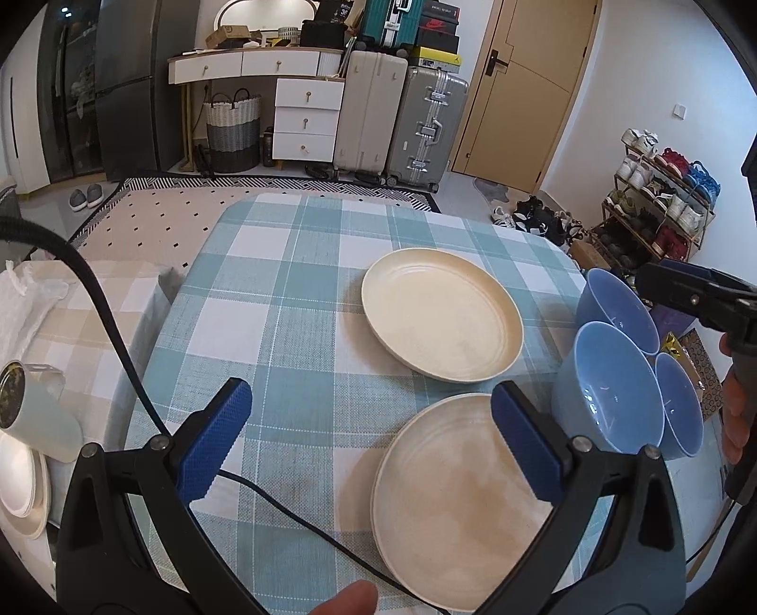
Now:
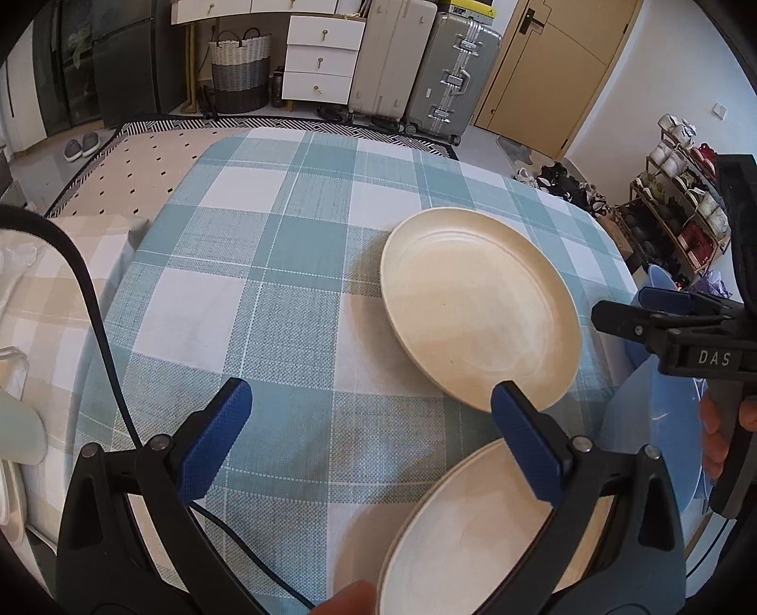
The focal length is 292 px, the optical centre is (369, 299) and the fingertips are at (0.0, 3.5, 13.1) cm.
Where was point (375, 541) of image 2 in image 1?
[369, 472]
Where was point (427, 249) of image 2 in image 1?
[397, 278]
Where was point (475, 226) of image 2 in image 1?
[434, 260]
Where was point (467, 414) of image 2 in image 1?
[431, 383]
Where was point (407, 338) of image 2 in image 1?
[384, 337]
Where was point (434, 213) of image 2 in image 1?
[402, 253]
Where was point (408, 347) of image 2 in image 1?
[386, 343]
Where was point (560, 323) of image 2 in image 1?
[507, 325]
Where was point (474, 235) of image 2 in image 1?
[433, 267]
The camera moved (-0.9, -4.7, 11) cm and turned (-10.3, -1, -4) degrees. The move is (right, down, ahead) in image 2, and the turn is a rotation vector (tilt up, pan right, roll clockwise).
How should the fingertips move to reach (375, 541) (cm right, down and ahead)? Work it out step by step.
Same point in image 1: (369, 472)
Lens distortion: too large to triangulate
Depth ~ 15.0 cm
Right of the camera ~ 0.4 cm
Down from the camera ~ 16.8 cm
Offset = (right, down, depth) - fingertips = (0.4, 16.8, 15.0) - (0.0, 3.5, 13.1) = (0.4, 13.3, 1.9) cm
If I closed now, would that point be between the fingertips? no
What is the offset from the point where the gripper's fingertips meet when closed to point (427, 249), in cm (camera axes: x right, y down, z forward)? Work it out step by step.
Same point in image 1: (397, 278)
Lens distortion: too large to triangulate
Depth ~ 29.9 cm
Right of the camera ~ 6.1 cm
Down from the camera ~ -5.3 cm
Offset = (right, down, depth) - fingertips = (6.1, -5.3, 29.9) - (0.0, 3.5, 13.1) = (6.1, -8.8, 16.8) cm
If I closed now, would that point be between the fingertips? no
